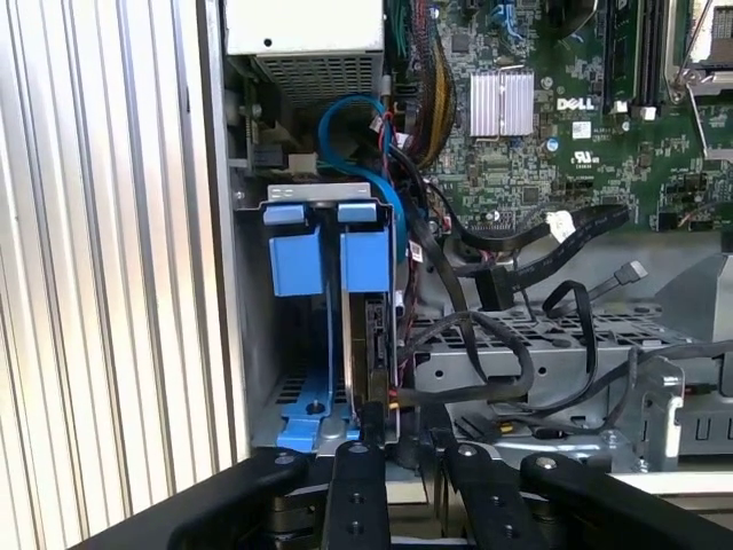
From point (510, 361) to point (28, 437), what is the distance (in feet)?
1.303

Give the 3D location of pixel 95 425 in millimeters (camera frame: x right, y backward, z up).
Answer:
(-229, -377, -122)

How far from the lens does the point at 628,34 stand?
0.288 m

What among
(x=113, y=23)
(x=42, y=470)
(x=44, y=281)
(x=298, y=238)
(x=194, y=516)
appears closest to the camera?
(x=194, y=516)

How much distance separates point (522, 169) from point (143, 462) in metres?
0.387

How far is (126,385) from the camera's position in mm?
371

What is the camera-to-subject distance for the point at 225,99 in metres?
0.184

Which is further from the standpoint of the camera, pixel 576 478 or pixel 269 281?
pixel 269 281

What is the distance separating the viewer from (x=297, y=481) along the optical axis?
10.9cm

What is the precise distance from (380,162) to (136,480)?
344 mm

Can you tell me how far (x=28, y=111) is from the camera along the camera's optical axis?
13.26 inches

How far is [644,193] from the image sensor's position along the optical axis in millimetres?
327

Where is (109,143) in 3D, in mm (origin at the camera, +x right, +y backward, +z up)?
(-196, -341, 104)

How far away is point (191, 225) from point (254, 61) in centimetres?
19.5

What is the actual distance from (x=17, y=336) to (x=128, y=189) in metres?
0.155

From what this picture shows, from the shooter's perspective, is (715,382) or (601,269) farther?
(601,269)

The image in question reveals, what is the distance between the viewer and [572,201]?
32.8 cm

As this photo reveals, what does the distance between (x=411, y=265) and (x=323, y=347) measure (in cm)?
10.5

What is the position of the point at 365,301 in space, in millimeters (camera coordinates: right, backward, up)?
(-1, -207, -10)

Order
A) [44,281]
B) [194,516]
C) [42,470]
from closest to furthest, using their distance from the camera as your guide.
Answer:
[194,516] → [44,281] → [42,470]

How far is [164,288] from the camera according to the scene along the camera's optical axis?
358mm

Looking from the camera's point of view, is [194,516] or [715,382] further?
[715,382]

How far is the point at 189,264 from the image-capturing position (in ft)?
1.166
